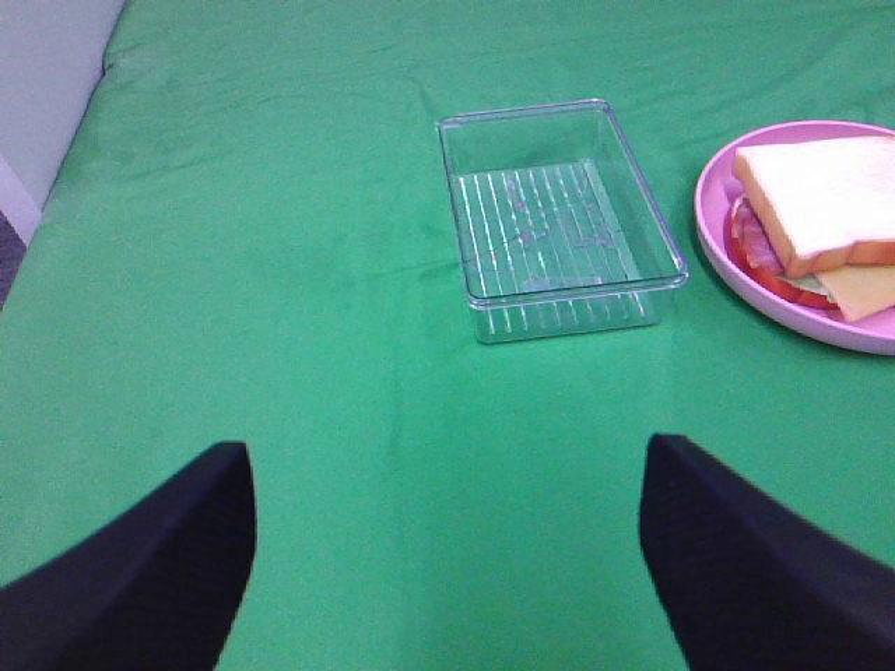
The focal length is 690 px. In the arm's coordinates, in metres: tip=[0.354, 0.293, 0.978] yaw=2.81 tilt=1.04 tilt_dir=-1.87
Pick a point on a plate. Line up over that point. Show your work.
Plate: at (713, 231)
Going straight down, the gripper lands: below the image
Gap right in the image: about 0.185 m
Gap up in the image: about 0.296 m
Image right, in the arm's axes = (cos(yaw), sin(yaw)) = (cos(2.81), sin(2.81)) = (-0.946, 0.326)
Image up, in the arm's axes = (-sin(yaw), cos(yaw)) = (-0.326, -0.946)
Move = gap right * image right + gap up * image up = 0.185 * (-0.946, 0.326) + 0.296 * (-0.326, -0.946) = (-0.272, -0.220) m
Goal = tip + move = (0.354, 0.293) + (-0.272, -0.220) = (0.082, 0.073) m
Length of the move = sqrt((-0.272)^2 + (-0.220)^2) = 0.350 m
Already lined up (within 0.02 m)? 0.350 >= 0.02, so no
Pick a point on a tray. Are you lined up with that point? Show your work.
Tray: at (560, 215)
Going straight down, the gripper lands: below the image
Gap right in the image: about 0.081 m
Gap up in the image: about 0.327 m
Image right, in the arm's axes = (cos(yaw), sin(yaw)) = (cos(2.81), sin(2.81)) = (-0.946, 0.326)
Image up, in the arm's axes = (-sin(yaw), cos(yaw)) = (-0.326, -0.946)
Move = gap right * image right + gap up * image up = 0.081 * (-0.946, 0.326) + 0.327 * (-0.326, -0.946) = (-0.183, -0.283) m
Goal = tip + move = (0.354, 0.293) + (-0.183, -0.283) = (0.171, 0.010) m
Length of the move = sqrt((-0.183)^2 + (-0.283)^2) = 0.337 m
Lined up (within 0.02 m)? 0.337 >= 0.02, so no
